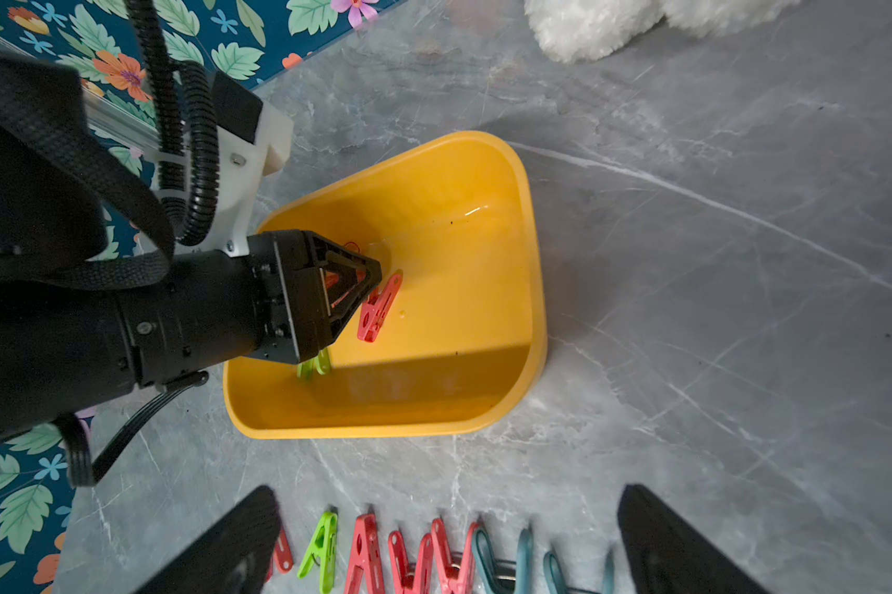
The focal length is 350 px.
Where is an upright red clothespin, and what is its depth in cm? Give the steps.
Pixel: (378, 306)
Edges: (361, 340), (389, 279)
Span in the image = √((389 − 361)² + (340 − 279)²) = 67 px
True span ≈ 4.8 cm
Depth = focal length × true span ÷ span in the image = 350 × 4.8 ÷ 67 = 25.1 cm
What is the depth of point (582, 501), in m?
0.199
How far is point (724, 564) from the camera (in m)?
0.064
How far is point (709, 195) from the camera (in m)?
0.204
